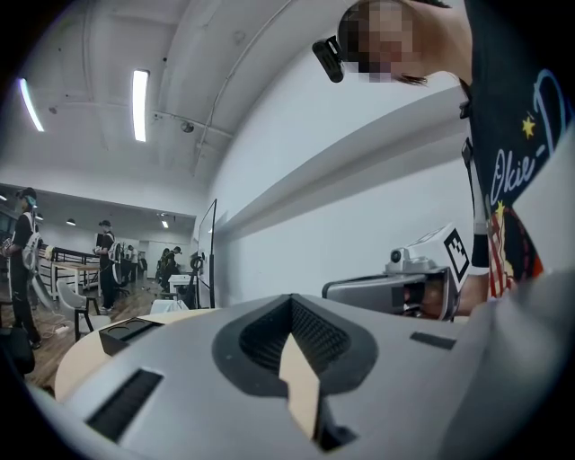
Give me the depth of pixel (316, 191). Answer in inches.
28

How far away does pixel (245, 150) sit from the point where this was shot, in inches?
48

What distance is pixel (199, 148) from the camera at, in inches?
75

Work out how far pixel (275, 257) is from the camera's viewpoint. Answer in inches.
36

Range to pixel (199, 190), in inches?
114

